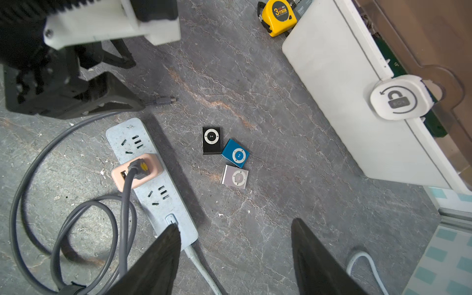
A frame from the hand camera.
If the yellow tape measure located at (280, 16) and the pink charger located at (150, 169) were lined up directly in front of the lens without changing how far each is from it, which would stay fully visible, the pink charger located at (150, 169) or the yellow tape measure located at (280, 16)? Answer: the pink charger
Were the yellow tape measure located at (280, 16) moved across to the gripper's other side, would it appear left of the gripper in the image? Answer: yes
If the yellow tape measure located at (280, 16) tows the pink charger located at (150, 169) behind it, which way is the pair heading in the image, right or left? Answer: right
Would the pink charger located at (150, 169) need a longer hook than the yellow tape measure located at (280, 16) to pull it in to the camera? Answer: no
